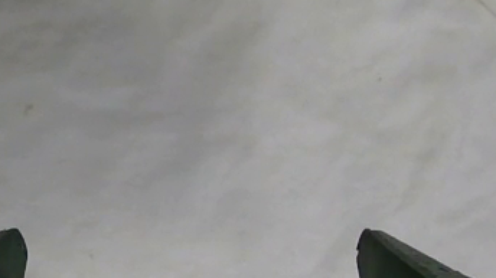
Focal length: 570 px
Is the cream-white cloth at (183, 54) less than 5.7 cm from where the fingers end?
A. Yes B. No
B

